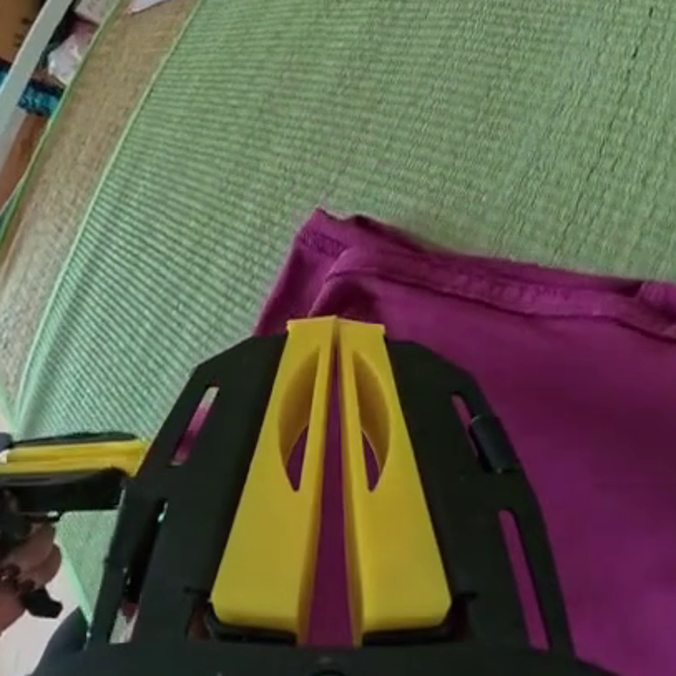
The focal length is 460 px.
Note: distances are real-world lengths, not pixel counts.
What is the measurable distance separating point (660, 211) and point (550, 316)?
0.261 feet

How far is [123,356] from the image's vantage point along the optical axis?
1.279 ft

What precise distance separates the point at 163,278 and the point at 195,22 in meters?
0.331

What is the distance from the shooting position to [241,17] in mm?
409

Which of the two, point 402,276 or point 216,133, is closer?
point 402,276

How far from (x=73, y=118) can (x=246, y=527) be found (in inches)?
29.46

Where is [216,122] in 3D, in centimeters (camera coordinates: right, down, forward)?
(-10.9, -19.7, 38.8)

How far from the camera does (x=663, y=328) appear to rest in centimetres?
16.8

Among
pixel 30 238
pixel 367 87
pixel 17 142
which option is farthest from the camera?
pixel 17 142

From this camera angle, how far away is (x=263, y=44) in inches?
14.86

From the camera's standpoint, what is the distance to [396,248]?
0.794 ft

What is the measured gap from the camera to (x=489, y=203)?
0.793 feet

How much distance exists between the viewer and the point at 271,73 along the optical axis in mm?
362

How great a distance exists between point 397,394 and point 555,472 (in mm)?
129

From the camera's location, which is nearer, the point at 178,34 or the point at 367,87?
the point at 367,87

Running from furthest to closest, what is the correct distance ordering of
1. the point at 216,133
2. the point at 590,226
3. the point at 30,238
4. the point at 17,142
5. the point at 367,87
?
1. the point at 17,142
2. the point at 30,238
3. the point at 216,133
4. the point at 367,87
5. the point at 590,226

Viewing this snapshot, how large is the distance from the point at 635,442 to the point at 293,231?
0.241m

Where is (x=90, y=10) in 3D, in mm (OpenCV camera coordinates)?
(-1084, -1462, 1588)

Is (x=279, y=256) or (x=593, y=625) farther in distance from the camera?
(x=279, y=256)

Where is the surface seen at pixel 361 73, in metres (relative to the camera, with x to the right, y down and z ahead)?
(0.018, -0.192, 0.308)

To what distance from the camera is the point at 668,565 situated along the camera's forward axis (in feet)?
0.498

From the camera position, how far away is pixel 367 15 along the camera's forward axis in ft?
1.032

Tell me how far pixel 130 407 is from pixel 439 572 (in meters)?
0.362
